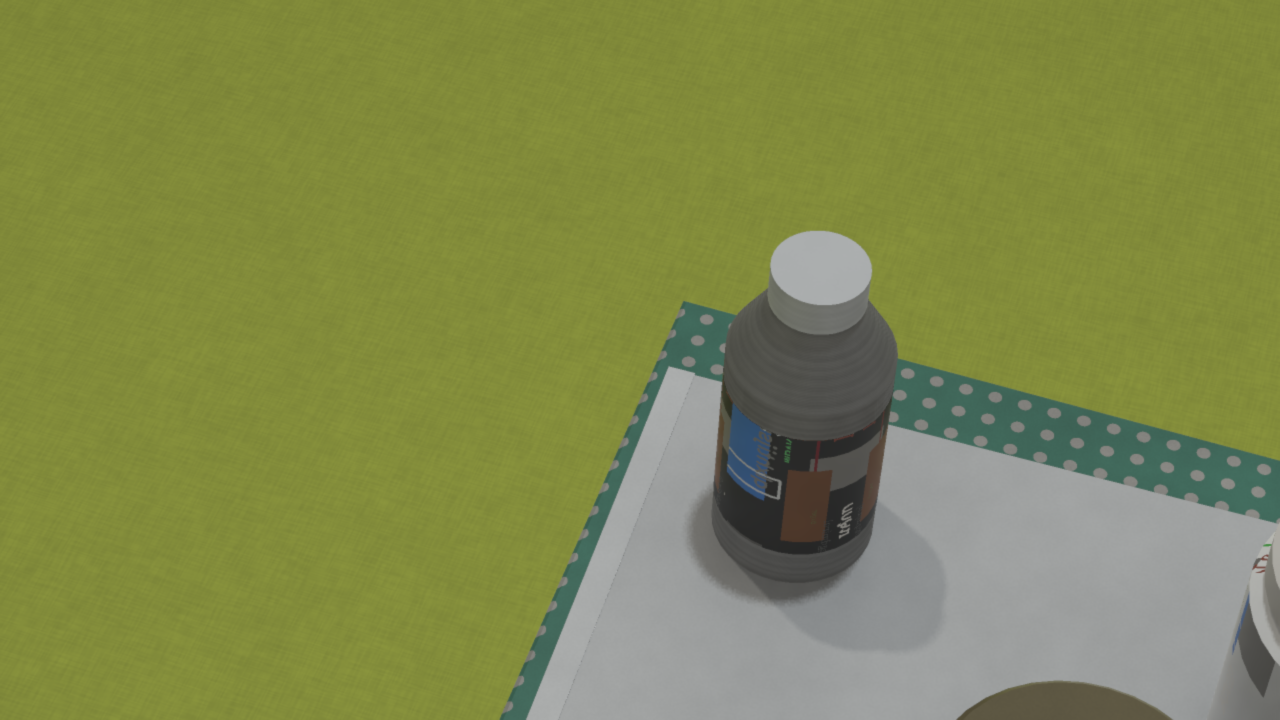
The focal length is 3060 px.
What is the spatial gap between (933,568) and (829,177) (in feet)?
4.80

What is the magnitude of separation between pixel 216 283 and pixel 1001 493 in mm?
1404

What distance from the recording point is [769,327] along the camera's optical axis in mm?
913

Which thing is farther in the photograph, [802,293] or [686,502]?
[686,502]

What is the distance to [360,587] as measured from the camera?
84.58 inches

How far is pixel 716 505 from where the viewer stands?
979 millimetres

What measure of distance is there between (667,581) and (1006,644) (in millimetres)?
109

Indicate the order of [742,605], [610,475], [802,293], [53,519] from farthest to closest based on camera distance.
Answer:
[53,519], [610,475], [742,605], [802,293]

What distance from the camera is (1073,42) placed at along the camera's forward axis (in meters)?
2.54

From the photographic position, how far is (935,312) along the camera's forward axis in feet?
7.67

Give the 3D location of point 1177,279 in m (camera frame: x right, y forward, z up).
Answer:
(0.416, 2.370, 0.062)

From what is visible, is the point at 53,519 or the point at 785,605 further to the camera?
the point at 53,519

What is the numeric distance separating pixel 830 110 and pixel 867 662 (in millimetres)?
1553

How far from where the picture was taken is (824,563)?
97.2 centimetres

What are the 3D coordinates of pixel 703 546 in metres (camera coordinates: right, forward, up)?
(0.020, 0.985, -0.060)

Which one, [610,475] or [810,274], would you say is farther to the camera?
[610,475]

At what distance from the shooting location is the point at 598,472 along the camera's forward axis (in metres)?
2.22

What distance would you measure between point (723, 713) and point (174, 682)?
47.34 inches

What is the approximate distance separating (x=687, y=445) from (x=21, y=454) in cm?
129.0

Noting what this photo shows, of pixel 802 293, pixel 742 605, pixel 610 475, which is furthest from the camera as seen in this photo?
pixel 610 475

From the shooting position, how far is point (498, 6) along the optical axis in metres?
2.55

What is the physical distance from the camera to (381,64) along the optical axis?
2.50m

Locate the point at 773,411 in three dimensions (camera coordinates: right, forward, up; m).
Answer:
(0.040, 0.918, -0.015)
